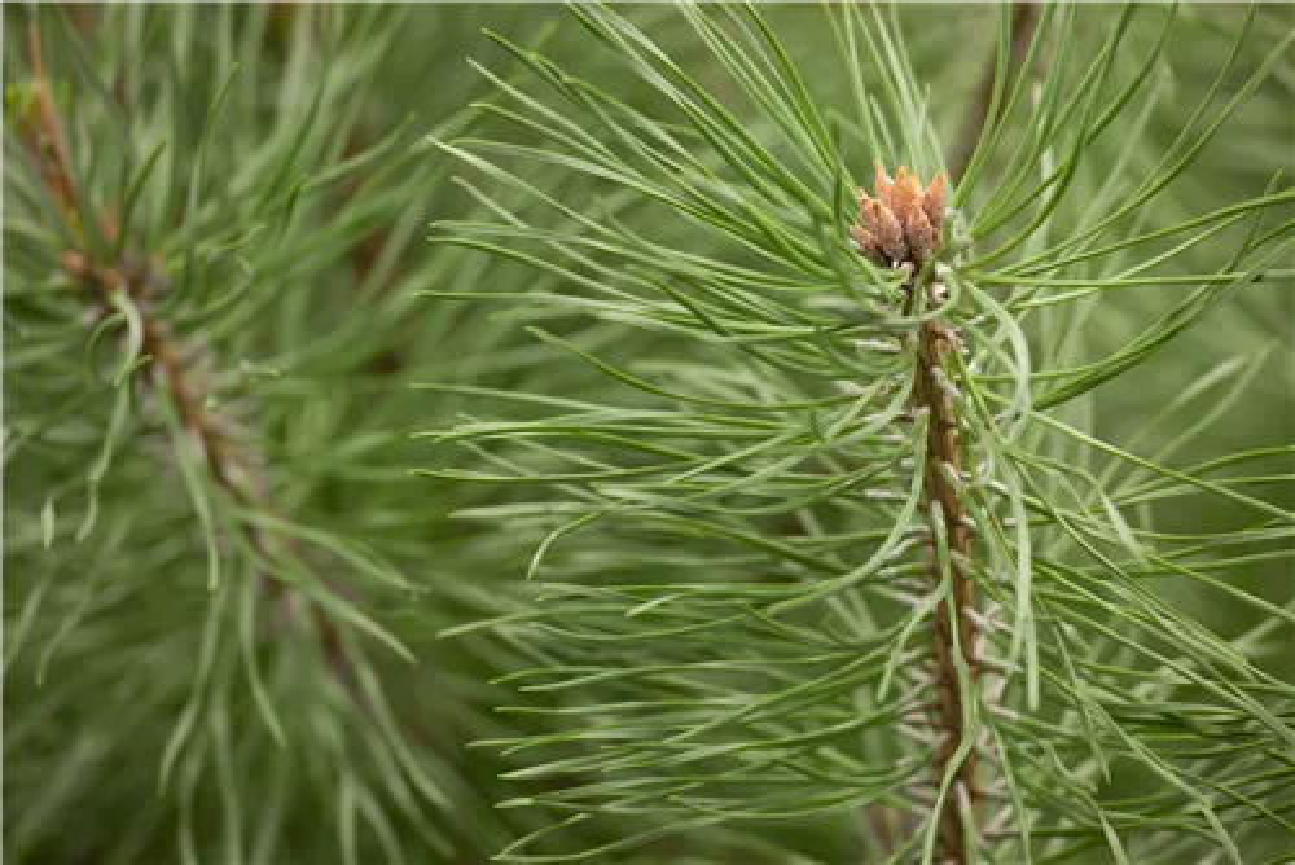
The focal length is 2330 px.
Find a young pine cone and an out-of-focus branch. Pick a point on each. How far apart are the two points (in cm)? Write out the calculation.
Young pine cone: pixel (900, 218), depth ≈ 35.5 cm
Out-of-focus branch: pixel (164, 348), depth ≈ 46.6 cm
Offset across the image ≈ 13.6 cm
Depth offset = 46.6 - 35.5 = 11.1 cm
Distance = √(offset across the image² + depth offset²) = √(13.6² + 11.1²) = 17.6 cm
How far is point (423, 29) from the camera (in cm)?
57.5
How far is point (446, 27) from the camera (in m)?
0.57
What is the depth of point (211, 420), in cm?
48.5
